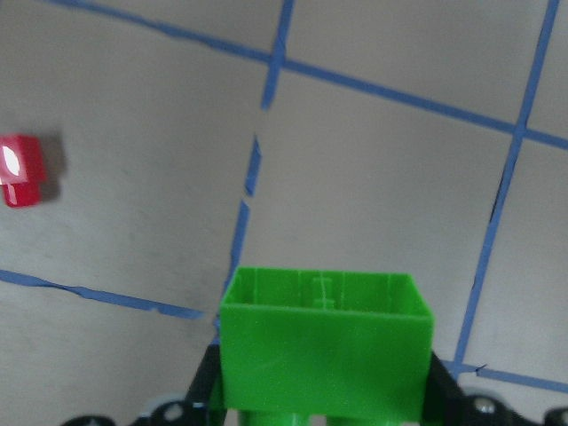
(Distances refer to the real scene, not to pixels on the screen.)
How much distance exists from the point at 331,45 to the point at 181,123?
6.03 inches

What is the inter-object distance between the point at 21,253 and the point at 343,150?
1.009 feet

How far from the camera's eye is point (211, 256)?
1.269ft

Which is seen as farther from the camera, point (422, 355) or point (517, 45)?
point (517, 45)

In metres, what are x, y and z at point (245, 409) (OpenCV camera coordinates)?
(-0.012, 0.059, 0.124)

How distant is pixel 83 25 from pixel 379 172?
29.3 cm

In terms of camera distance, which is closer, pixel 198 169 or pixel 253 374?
pixel 253 374

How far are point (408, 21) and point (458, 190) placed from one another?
0.538ft

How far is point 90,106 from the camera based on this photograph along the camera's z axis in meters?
0.363

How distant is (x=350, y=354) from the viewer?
118 mm

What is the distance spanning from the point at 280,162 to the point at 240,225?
70mm

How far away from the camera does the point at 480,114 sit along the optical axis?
0.393 m

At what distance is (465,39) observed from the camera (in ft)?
1.258

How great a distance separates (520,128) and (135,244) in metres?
0.381

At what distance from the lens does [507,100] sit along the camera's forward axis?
39.3cm

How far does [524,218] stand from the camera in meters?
0.407

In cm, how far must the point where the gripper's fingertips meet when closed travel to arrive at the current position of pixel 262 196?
23.8

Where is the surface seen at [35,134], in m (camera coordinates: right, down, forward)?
(-0.220, -0.069, 0.362)

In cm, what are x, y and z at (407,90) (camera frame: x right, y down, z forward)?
(11.4, -11.5, 38.5)

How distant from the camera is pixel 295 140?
1.251 ft

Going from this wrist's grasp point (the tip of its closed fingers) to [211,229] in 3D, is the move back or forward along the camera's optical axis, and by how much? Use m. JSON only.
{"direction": "forward", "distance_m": 0.224}

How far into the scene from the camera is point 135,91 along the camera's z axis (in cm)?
36.5

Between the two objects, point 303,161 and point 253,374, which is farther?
point 303,161

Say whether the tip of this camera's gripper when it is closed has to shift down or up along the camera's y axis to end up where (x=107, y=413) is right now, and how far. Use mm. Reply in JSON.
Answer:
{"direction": "down", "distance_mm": 135}

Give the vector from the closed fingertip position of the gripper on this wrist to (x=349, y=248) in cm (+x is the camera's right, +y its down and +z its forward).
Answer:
(4.9, -2.3, 23.6)
